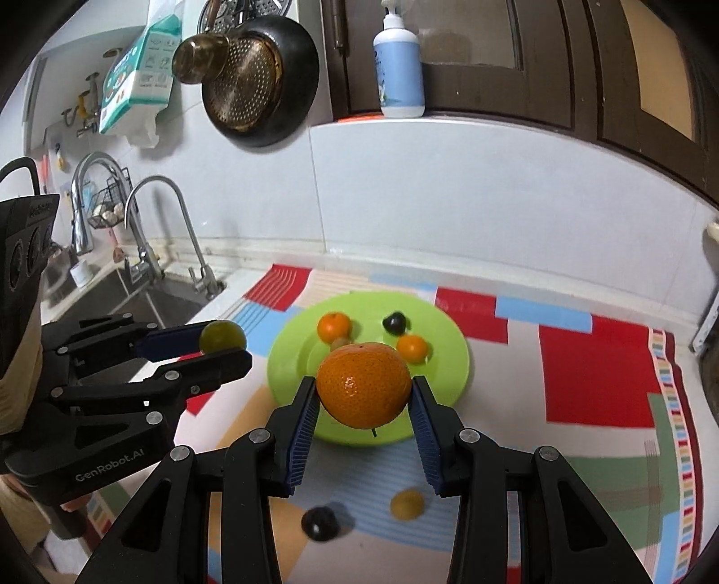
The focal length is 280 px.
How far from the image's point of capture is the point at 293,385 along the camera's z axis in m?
0.27

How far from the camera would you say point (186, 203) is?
0.50 metres

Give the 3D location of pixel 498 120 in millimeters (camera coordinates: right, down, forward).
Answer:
(181, -255, 276)

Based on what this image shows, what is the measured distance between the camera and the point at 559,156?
228 mm

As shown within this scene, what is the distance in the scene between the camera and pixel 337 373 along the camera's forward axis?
10.8cm

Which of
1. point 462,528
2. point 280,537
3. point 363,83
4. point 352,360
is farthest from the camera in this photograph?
point 363,83

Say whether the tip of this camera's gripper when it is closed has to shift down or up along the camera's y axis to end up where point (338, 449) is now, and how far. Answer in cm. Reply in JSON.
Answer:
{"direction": "down", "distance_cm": 8.9}

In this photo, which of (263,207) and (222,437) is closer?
(222,437)

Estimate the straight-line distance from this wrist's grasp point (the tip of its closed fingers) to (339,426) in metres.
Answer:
0.12

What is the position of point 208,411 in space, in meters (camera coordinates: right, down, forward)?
(-0.173, 0.114, 0.259)

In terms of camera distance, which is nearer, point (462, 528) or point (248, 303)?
point (462, 528)

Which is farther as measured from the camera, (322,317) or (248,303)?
(248,303)

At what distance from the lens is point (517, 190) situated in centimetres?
27.8

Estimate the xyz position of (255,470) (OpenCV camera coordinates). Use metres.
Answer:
(-0.029, 0.043, 0.061)

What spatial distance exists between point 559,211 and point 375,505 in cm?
37.7

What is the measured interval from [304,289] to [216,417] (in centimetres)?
23.9

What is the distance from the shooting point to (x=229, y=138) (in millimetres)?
347

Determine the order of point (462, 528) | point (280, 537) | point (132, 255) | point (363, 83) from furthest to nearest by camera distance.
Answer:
point (132, 255)
point (363, 83)
point (280, 537)
point (462, 528)

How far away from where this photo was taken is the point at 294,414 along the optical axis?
3.55 inches

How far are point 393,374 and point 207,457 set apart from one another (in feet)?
0.25

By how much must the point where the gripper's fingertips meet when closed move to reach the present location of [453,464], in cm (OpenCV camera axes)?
(2.5, 0.9, -6.0)

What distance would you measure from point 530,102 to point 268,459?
17.57 inches

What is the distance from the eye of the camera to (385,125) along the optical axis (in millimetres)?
290

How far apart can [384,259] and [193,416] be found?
334 millimetres

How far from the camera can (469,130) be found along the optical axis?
258 mm

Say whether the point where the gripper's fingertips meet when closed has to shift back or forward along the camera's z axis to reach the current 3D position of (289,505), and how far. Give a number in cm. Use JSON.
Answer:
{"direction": "forward", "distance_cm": 5.3}

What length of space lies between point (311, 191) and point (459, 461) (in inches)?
15.86
